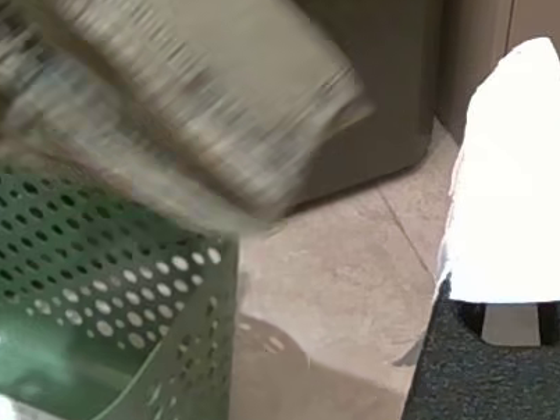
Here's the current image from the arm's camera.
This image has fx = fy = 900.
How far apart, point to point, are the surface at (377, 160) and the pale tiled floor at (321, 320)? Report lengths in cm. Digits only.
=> 21.7
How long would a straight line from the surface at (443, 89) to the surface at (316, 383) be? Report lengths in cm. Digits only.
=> 40.9
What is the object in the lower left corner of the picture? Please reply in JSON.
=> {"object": "green plastic basket with rows of round holes"}
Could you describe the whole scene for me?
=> A green plastic basket full of small holes stands on beige floor tiles at the left, with a motion-blurred piece of greyish-beige cloth above it. Behind them is a dark brownish-grey surface with a rounded lower corner. On the right, a bright white shape sits above a dark, speckled surface.
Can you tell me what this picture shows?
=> A blurry bundle of greyish-beige fabric hangs over a green perforated plastic basket standing on a pale tiled floor.
